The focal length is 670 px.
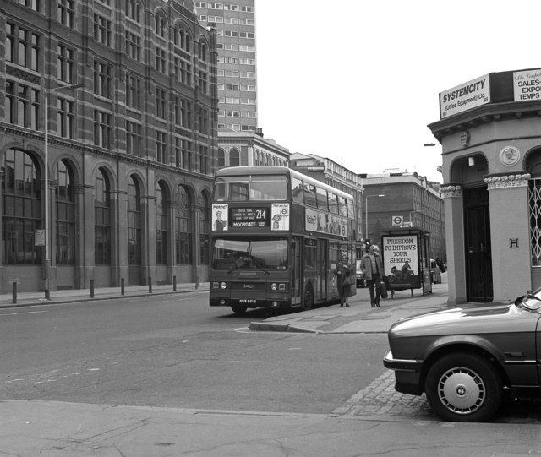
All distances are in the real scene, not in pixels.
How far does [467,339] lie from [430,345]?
35 cm

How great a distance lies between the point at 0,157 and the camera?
37.1 metres

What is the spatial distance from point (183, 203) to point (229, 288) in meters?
40.9

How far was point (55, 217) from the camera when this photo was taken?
41906 mm

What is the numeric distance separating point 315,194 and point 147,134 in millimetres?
34564

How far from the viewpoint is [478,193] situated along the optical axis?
60.2 feet

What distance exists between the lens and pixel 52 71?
4219 centimetres

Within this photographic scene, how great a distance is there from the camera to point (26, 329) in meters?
16.7

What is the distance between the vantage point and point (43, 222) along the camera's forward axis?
132ft

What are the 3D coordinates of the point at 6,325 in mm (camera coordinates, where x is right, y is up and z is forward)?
(-7035, -2589, 17938)

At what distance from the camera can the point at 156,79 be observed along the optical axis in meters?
56.2

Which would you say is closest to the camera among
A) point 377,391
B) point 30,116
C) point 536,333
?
point 536,333

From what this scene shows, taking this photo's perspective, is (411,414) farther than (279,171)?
No

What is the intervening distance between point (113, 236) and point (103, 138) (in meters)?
7.12

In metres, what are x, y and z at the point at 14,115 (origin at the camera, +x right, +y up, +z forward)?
(-14.75, 6.53, 38.84)

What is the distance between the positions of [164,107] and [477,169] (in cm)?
4320

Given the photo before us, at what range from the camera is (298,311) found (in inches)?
875

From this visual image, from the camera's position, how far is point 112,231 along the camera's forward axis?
48438 millimetres

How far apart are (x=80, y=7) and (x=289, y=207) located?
33.5 metres

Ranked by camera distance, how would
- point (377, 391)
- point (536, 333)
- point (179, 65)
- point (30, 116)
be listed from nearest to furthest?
point (536, 333)
point (377, 391)
point (30, 116)
point (179, 65)

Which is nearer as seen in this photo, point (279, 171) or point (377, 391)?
point (377, 391)

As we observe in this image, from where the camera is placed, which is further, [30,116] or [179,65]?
[179,65]

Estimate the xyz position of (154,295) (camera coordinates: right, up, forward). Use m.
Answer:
(-6.54, -3.76, 37.91)
